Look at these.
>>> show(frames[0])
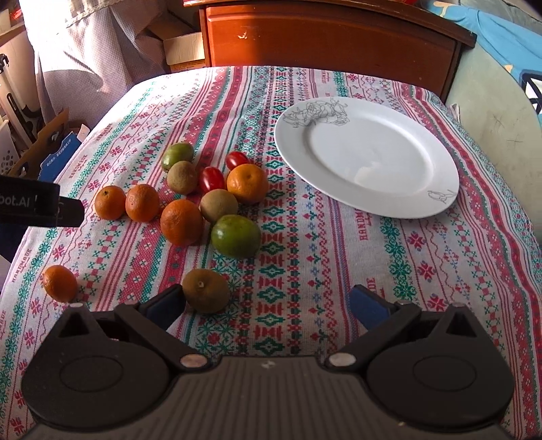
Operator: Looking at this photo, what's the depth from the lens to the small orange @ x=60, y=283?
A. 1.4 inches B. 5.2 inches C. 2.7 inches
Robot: B
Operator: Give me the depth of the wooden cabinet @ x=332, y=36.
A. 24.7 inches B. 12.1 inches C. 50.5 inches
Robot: B
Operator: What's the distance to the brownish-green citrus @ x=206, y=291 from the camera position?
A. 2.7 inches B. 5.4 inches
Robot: B
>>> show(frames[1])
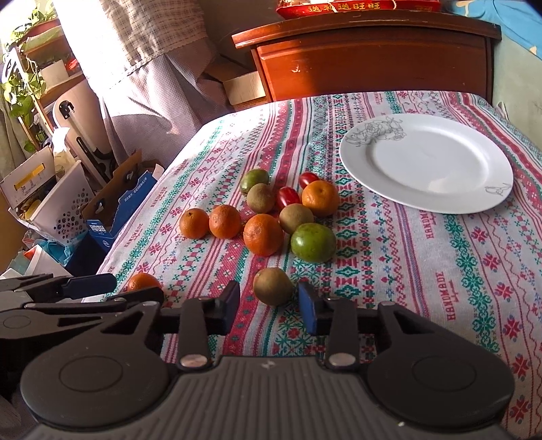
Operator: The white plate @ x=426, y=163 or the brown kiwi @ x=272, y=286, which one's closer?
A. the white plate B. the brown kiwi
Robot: B
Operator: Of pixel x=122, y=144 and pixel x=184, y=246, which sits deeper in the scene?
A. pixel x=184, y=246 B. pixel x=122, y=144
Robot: B
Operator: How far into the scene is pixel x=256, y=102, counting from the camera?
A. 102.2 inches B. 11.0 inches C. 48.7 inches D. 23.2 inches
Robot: D
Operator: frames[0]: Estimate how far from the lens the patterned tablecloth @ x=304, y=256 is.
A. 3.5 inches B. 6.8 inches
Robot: B
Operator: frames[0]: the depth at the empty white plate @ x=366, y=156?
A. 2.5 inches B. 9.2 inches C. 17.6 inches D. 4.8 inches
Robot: B
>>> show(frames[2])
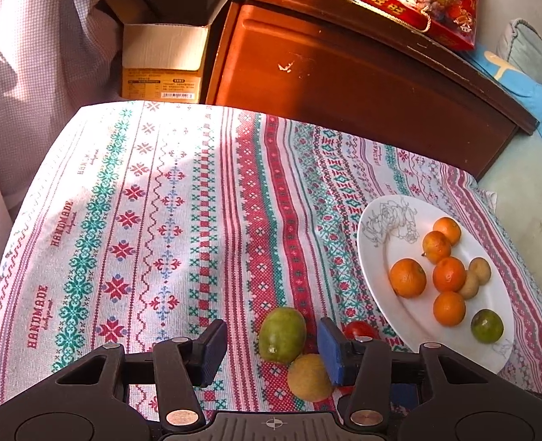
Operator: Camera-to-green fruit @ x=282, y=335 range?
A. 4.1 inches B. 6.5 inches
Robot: B
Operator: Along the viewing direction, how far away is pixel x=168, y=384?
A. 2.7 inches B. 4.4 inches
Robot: A
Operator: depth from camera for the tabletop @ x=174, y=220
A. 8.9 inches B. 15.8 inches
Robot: A
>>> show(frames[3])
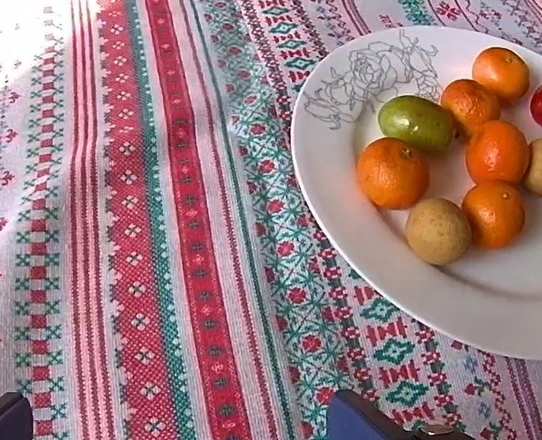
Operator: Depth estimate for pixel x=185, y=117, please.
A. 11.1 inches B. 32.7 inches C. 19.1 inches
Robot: A
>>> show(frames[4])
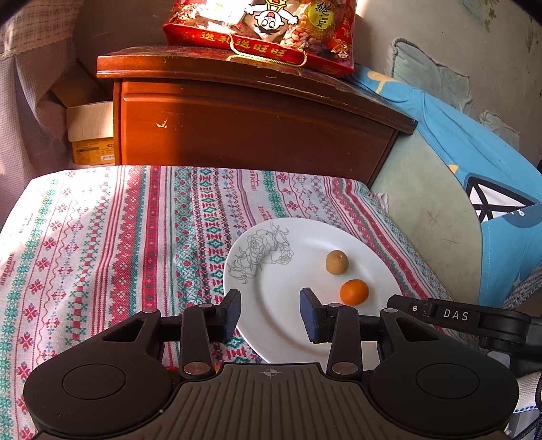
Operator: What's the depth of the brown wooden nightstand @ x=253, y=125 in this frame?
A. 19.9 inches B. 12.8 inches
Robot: B
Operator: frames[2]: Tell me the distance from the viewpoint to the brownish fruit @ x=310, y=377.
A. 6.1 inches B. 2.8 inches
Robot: A
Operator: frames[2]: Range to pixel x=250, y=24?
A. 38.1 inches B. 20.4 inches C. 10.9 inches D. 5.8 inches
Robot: C
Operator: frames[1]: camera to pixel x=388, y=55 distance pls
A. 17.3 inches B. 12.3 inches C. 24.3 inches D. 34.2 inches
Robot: B
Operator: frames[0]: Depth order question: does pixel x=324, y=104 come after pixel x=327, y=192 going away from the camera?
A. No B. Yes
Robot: B
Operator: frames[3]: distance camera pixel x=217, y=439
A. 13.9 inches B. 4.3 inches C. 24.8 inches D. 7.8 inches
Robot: D
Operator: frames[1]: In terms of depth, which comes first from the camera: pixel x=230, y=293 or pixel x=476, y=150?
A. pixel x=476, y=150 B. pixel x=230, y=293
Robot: B
